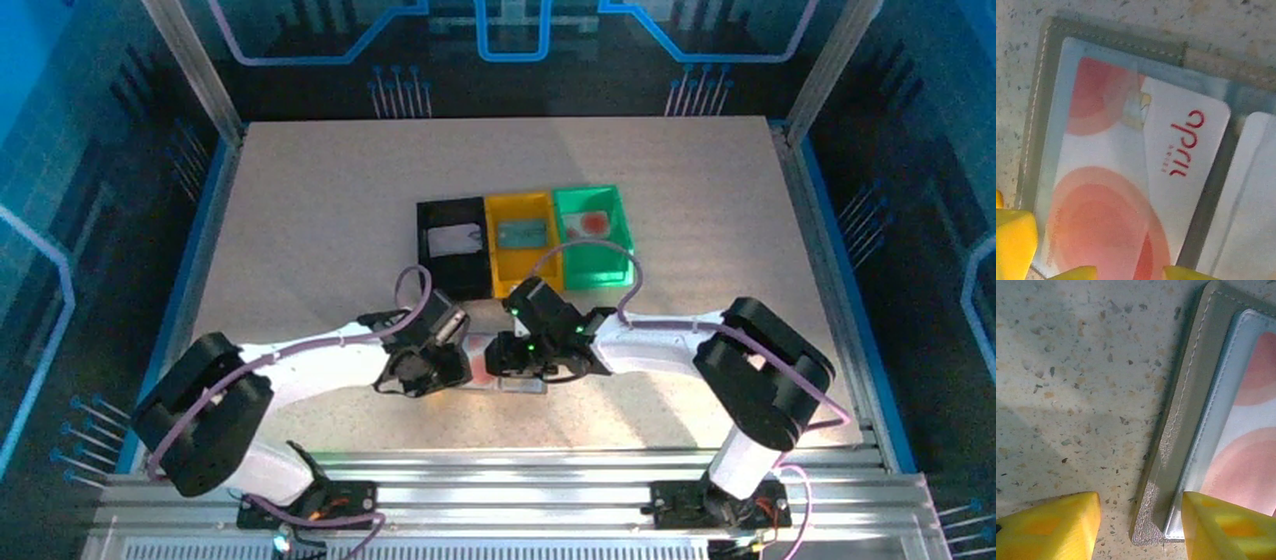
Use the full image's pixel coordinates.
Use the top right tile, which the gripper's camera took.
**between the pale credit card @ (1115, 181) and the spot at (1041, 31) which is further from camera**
The spot at (1041, 31)

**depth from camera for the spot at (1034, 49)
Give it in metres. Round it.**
About 0.14 metres

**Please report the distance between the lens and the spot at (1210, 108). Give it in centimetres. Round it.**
About 9 centimetres

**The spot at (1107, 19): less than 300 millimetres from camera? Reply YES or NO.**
YES

